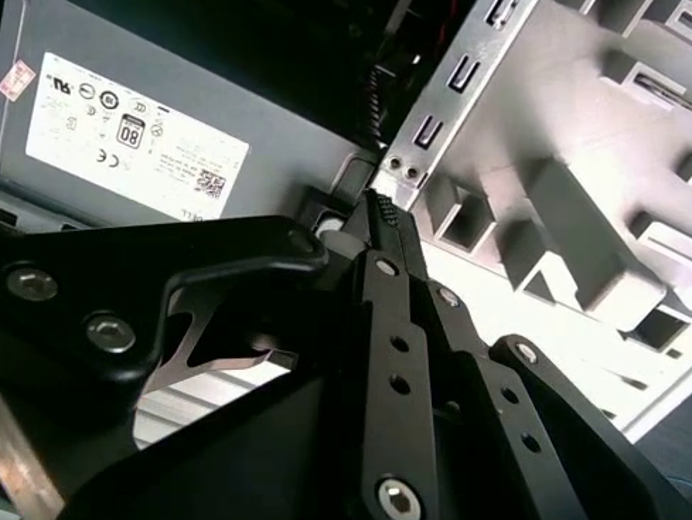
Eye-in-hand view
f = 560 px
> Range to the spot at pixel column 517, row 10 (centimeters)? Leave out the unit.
16.9
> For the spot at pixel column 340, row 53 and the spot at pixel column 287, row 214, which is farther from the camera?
spot at pixel column 340, row 53
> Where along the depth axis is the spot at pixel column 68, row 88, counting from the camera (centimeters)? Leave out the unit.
20.0
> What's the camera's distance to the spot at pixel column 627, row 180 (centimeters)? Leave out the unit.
37.3
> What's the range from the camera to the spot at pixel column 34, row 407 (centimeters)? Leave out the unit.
7.2
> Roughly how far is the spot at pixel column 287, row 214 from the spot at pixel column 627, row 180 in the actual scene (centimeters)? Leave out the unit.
26.0
